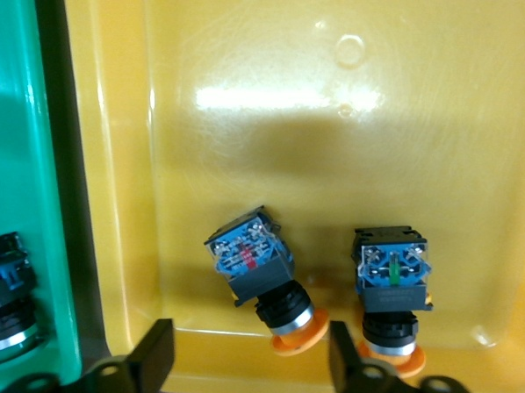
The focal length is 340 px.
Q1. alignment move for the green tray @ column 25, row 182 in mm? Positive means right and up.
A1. (-143, +73)

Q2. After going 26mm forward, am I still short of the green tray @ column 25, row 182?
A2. yes

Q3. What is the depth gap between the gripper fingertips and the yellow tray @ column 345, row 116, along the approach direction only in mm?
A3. 32

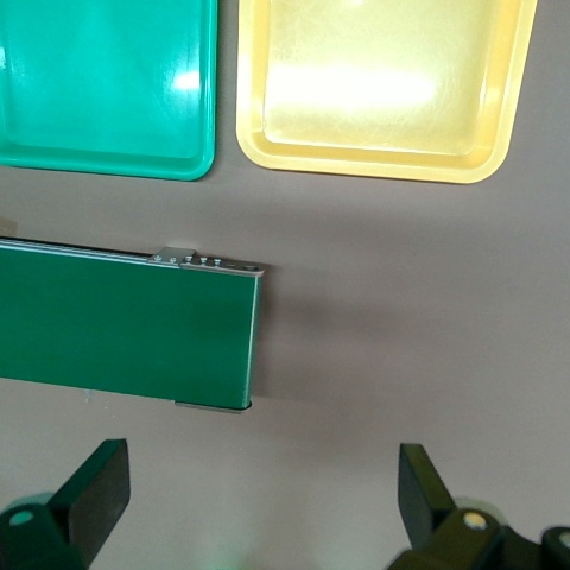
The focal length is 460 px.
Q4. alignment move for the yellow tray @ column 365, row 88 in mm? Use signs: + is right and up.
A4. (+80, +222)

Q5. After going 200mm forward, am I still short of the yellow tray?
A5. yes

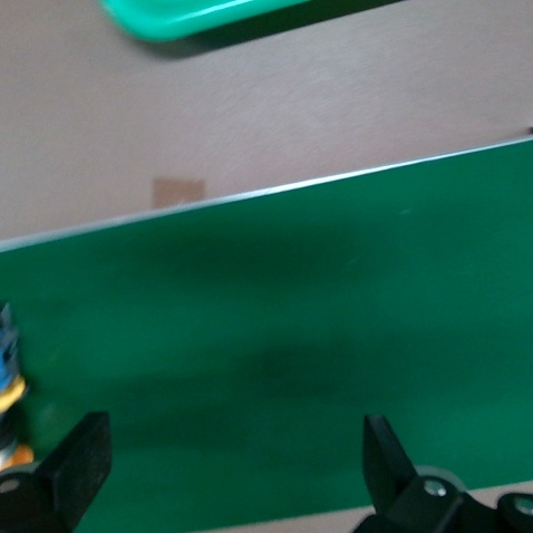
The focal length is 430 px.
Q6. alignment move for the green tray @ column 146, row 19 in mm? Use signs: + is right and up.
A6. (-44, +168)

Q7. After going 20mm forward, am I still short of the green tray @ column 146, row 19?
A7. yes

